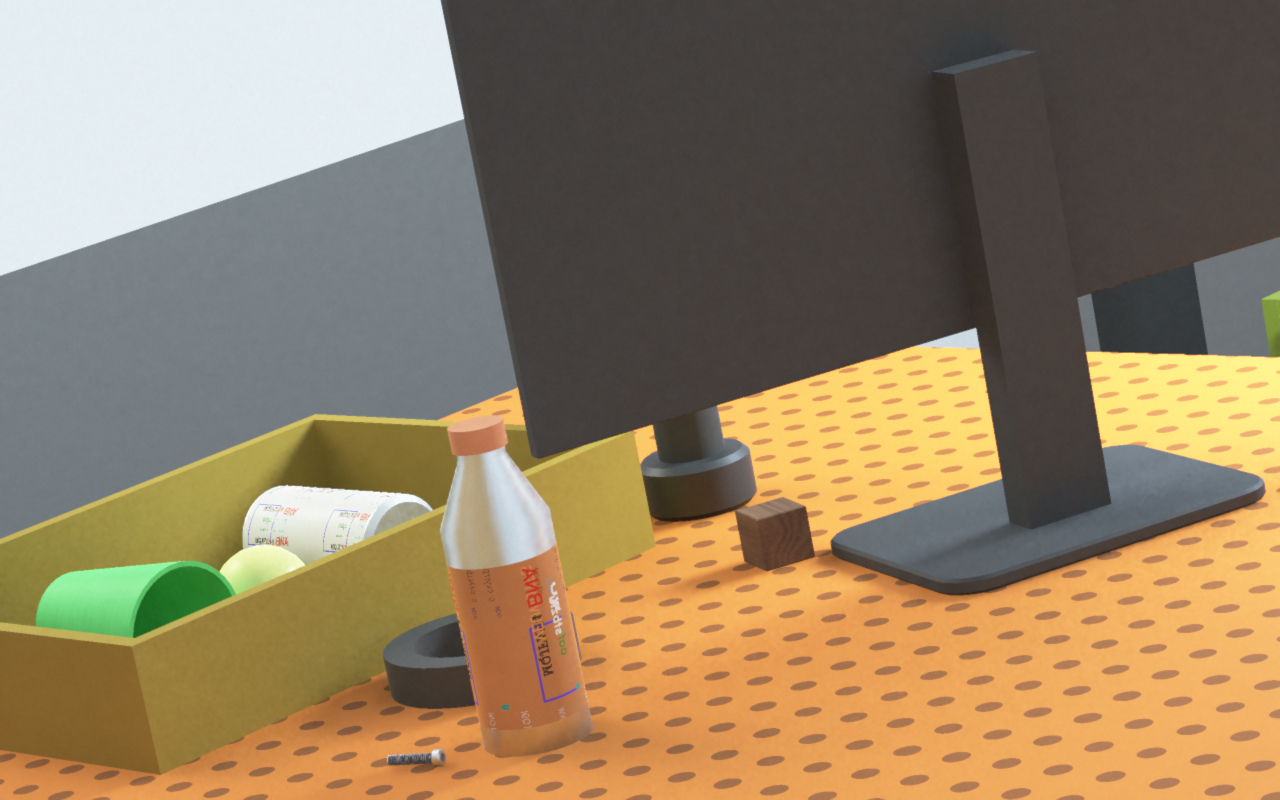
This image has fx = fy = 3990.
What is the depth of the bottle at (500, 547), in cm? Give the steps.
Actual span ≈ 18.1 cm
Opposite edges: (474, 417), (541, 752)
Span in the image = sqrt((541 - 474)^2 + (752 - 417)^2) = 342 px
Distance = focal length * actual span / span in the image = 3990 * 18.1 / 342 = 211.2 cm
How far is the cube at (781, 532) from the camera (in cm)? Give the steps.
Actual span ≈ 4.2 cm
Opposite edges: (740, 540), (809, 527)
Span in the image = sqrt((809 - 740)^2 + (540 - 527)^2) = 70 px
Distance = focal length * actual span / span in the image = 3990 * 4.2 / 70 = 239.4 cm
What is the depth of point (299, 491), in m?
2.481
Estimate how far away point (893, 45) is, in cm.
225.8
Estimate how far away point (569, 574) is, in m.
2.412
